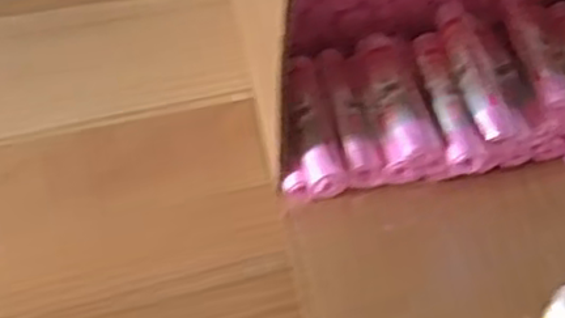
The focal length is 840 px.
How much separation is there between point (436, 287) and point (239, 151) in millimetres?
188

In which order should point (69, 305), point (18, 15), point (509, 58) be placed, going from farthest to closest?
point (18, 15)
point (509, 58)
point (69, 305)

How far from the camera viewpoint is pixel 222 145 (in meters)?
0.680

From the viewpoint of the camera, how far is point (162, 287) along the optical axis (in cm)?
63.1

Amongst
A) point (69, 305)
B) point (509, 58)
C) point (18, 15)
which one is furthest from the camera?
point (18, 15)

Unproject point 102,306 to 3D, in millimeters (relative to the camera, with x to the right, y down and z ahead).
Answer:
(-131, 108, 619)

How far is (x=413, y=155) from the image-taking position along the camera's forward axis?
608 millimetres

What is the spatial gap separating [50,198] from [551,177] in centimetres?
39.6

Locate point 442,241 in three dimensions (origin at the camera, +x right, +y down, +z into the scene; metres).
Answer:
(0.123, 0.063, 0.644)

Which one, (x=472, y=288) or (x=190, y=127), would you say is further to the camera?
(x=190, y=127)

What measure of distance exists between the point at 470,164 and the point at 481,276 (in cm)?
8.7

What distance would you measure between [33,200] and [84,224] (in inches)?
1.68

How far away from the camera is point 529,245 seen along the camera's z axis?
637mm

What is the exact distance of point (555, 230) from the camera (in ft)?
2.110

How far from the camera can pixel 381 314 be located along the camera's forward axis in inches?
24.07

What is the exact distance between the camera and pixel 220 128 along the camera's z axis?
0.686 metres

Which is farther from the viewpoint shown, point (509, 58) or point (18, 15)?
point (18, 15)

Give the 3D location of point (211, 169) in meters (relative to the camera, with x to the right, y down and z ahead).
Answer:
(-0.057, 0.008, 0.675)

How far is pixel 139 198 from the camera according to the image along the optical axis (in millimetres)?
663

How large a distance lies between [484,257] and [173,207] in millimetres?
243

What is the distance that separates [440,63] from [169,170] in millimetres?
228

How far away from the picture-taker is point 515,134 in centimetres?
62.8

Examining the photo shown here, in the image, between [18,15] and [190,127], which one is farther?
[18,15]
